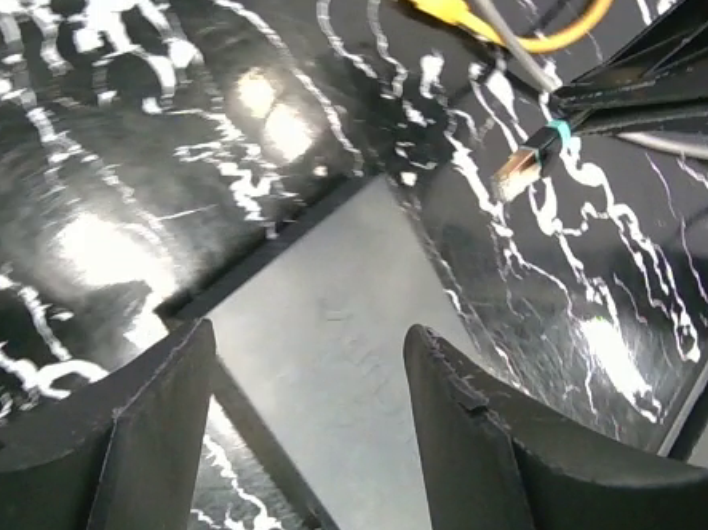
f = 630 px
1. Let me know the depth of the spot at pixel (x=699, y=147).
Approximately 43.6 cm.
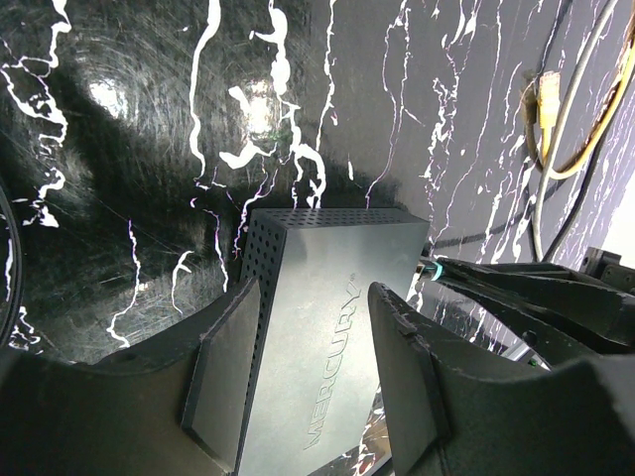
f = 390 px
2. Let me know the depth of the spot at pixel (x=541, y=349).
Approximately 20.5 cm.
